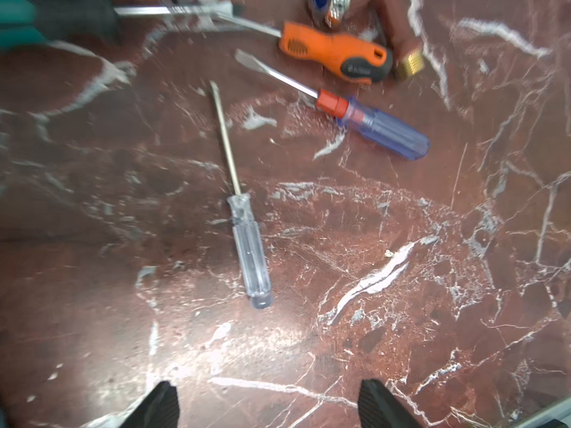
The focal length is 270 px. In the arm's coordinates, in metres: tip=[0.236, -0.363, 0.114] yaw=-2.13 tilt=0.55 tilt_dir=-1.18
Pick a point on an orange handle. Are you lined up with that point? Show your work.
Orange handle: at (357, 59)
Where the gripper would land: (218, 308)
Gap right in the picture ~ 0.094 m
Gap up in the picture ~ 0.164 m
Picture right, in the arm's axes = (cos(yaw), sin(yaw)) = (cos(-2.13), sin(-2.13)) = (-0.531, -0.848)
Picture up, in the arm's axes = (-sin(yaw), cos(yaw)) = (0.848, -0.531)
Move = gap right * picture right + gap up * picture up = 0.094 * (-0.531, -0.848) + 0.164 * (0.848, -0.531) = (0.089, -0.167) m
New position = tip + move = (0.236, -0.363) + (0.089, -0.167) = (0.325, -0.530) m
Distance to move = sqrt(0.089**2 + (-0.167)**2) = 0.189 m
Lined up (within 0.02 m)? 0.189 >= 0.02, so no
